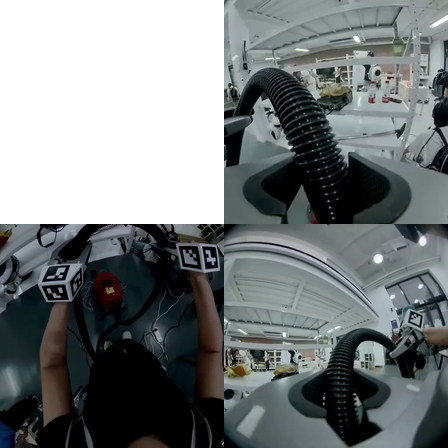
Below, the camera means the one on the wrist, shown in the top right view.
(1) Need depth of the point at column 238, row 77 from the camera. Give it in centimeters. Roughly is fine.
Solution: 112 centimetres or so.
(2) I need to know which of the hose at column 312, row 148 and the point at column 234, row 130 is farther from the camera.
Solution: That would be the point at column 234, row 130.
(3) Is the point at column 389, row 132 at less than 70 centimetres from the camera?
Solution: No.
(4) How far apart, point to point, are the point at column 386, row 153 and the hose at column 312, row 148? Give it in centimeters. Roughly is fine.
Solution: They're about 170 centimetres apart.
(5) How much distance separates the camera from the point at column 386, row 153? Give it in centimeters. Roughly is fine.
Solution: Close to 148 centimetres.
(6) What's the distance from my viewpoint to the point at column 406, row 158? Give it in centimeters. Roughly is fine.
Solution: 101 centimetres, roughly.
